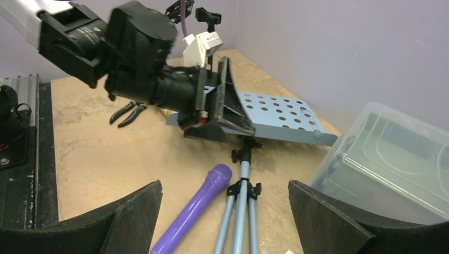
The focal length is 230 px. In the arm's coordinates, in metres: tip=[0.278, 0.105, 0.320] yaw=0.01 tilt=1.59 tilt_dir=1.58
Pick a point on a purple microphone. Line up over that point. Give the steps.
Purple microphone: at (218, 177)
Where the gripper would land: below the image
Error right in the image ≈ 0.009 m
Error up in the image ≈ 0.201 m
Image right, in the arm's axes = (cos(yaw), sin(yaw)) = (cos(0.01), sin(0.01)) = (1.000, 0.010)
Image up, in the arm's axes = (-sin(yaw), cos(yaw)) = (-0.010, 1.000)
Move = error right · image right + error up · image up = 0.009 · (1.000, 0.010) + 0.201 · (-0.010, 1.000) = (0.007, 0.201) m
Goal = tip + move = (0.278, 0.105) + (0.007, 0.201) = (0.285, 0.306) m
Distance to move = √(0.007² + 0.201²) = 0.201 m
Lined up before moving (within 0.02 m)? 0.201 ≥ 0.02, so no
